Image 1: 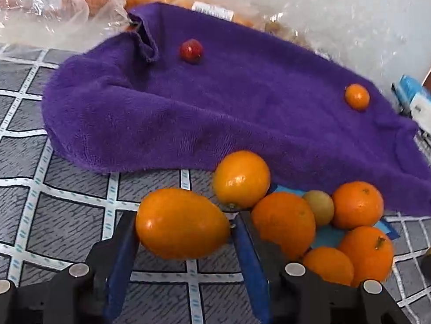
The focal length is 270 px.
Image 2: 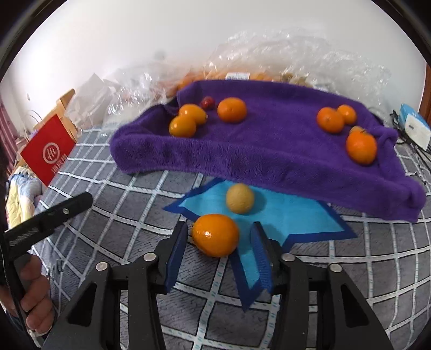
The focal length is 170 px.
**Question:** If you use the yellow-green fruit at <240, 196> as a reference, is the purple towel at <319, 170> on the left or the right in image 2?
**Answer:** Right

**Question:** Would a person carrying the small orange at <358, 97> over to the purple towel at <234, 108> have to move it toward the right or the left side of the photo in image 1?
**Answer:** Left

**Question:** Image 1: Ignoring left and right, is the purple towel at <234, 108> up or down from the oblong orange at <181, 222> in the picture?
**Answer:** Up

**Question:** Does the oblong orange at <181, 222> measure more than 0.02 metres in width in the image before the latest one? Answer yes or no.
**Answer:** Yes

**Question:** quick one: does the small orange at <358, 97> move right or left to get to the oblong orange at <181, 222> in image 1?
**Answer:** Left

